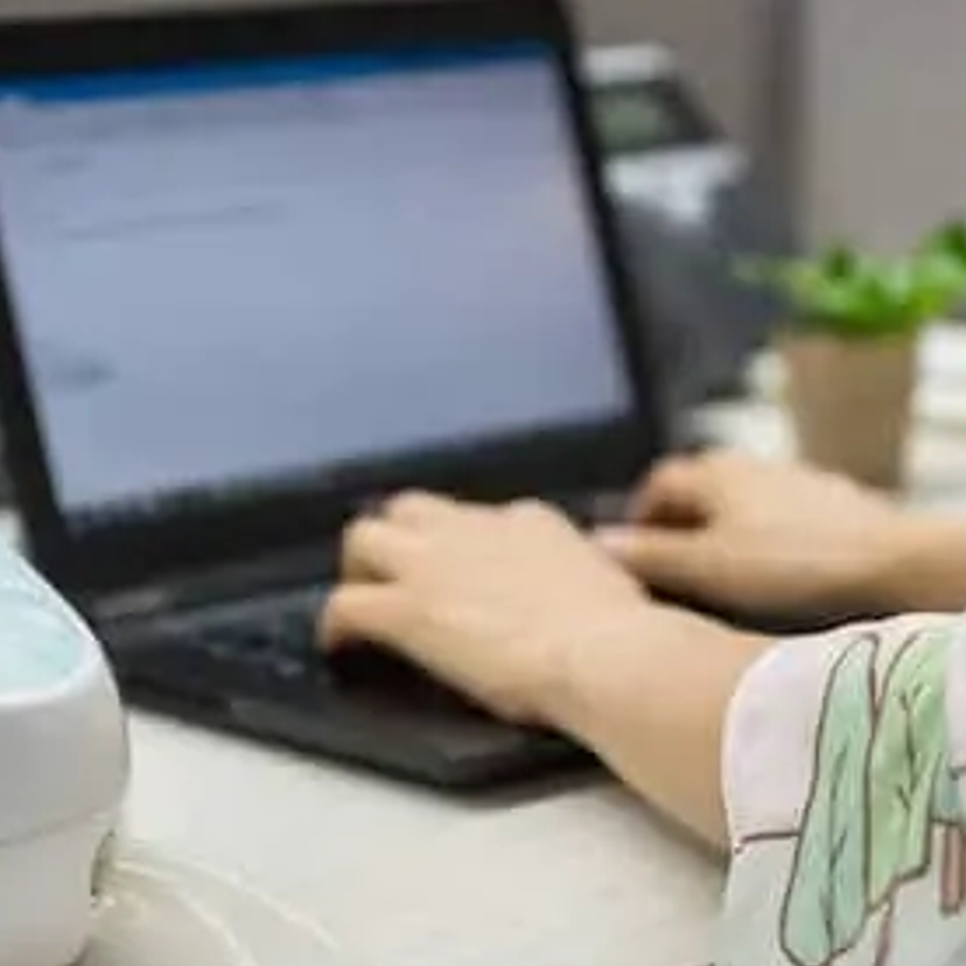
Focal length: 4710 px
**Question:** What depth does the camera see the laptop at?
**Answer:** 1.95 m

**Question:** how much behind the point at (x=376, y=827) is the point at (x=327, y=96)
**Answer:** 0.36 m

**Question:** Under 4 m from the camera, the terracotta flower pot?
**Answer:** yes

**Question:** distance from the terracotta flower pot near (x=852, y=404) to the laptop near (x=285, y=330)?
**Answer:** 0.30 m

**Question:** I need to know if the point at (x=428, y=831) is closer than 3 m to the camera.
**Answer:** yes

**Question:** What's the camera's distance to the point at (x=862, y=530)?
**Answer:** 1.85 m

